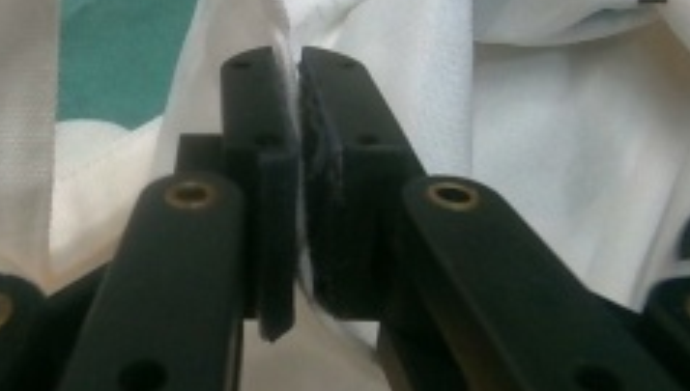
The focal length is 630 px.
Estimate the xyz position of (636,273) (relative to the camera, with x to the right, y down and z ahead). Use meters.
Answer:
(0.083, 0.022, 0.199)

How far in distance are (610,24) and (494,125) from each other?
0.185ft

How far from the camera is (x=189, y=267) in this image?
66 mm

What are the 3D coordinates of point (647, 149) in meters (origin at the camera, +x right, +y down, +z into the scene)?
(0.094, -0.015, 0.215)

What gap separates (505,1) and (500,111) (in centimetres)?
3.6

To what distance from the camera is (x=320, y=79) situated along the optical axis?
0.345ft

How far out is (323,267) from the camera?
0.299 feet

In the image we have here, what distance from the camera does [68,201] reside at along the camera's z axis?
16.5 cm

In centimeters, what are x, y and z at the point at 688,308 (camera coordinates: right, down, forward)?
(3.4, 1.1, 6.9)

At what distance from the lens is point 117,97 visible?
0.605 ft

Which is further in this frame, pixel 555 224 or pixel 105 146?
pixel 555 224

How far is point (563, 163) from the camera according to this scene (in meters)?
0.21

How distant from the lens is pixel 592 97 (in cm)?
22.2

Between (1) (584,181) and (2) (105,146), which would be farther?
(1) (584,181)

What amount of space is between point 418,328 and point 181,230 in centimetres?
3.2

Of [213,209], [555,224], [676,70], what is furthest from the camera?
[676,70]

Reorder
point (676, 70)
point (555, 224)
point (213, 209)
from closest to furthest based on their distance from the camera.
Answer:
point (213, 209) → point (555, 224) → point (676, 70)

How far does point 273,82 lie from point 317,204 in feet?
0.08

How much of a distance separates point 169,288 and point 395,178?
0.123 feet

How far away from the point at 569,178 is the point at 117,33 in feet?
0.49

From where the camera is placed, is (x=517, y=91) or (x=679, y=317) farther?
(x=517, y=91)

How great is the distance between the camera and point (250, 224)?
3.43 inches

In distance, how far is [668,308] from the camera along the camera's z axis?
0.226 feet
